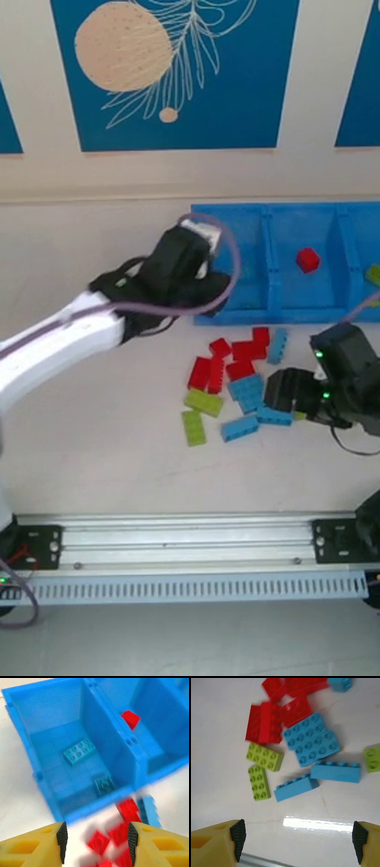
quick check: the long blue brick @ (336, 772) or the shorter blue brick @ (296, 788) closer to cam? long blue brick
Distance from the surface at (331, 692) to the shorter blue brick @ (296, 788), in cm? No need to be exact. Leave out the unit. 15
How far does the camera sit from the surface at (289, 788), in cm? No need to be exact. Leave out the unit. 23
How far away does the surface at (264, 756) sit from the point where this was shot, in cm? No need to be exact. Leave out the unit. 26
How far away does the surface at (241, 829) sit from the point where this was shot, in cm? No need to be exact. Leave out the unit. 9
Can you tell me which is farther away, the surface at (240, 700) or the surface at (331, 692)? surface at (240, 700)
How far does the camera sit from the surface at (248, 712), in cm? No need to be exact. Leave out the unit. 30
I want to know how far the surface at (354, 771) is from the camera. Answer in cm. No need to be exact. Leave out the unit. 18
